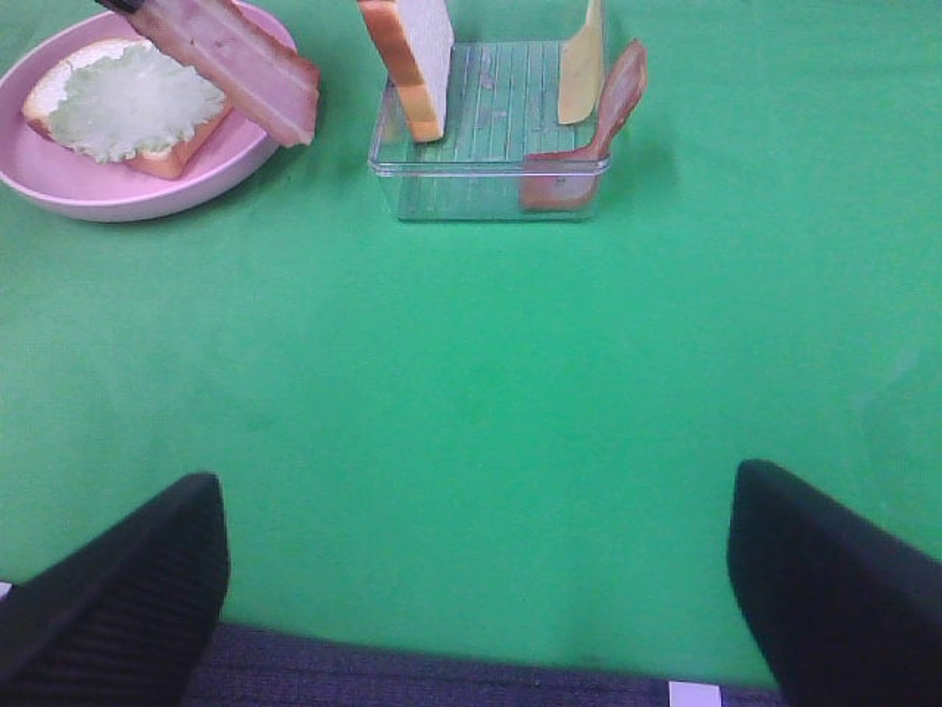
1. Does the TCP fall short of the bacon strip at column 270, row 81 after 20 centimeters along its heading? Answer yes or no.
yes
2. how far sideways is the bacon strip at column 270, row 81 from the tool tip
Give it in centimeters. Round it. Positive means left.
10
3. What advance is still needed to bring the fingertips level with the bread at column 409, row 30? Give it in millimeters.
350
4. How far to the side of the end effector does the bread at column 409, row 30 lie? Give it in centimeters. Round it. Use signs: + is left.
3
